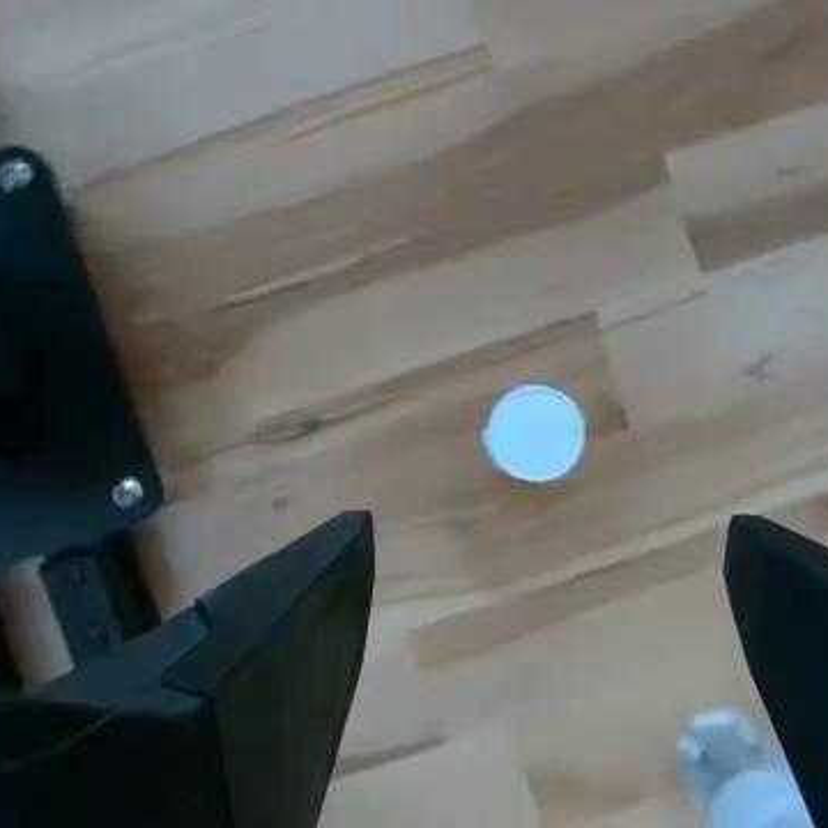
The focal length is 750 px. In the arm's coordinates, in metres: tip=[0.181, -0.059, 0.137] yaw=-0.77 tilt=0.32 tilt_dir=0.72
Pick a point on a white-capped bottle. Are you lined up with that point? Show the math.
White-capped bottle: at (534, 433)
Spot straight below the gripper: (526, 480)
Error right in the picture ≈ 0.003 m
Error up in the picture ≈ 0.013 m
Picture right, in the arm's axes = (cos(yaw), sin(yaw)) = (cos(-0.77), sin(-0.77)) = (0.718, -0.696)
Picture up, in the arm's axes = (-sin(yaw), cos(yaw)) = (0.696, 0.718)
Move = error right × picture right + error up × picture up = 0.003 × (0.718, -0.696) + 0.013 × (0.696, 0.718) = (0.011, 0.007) m
New position = tip + move = (0.181, -0.059) + (0.011, 0.007) = (0.192, -0.052) m
Length of the move = √(0.011² + 0.007²) = 0.013 m
Lined up (within 0.02 m)? 0.013 < 0.02, so yes
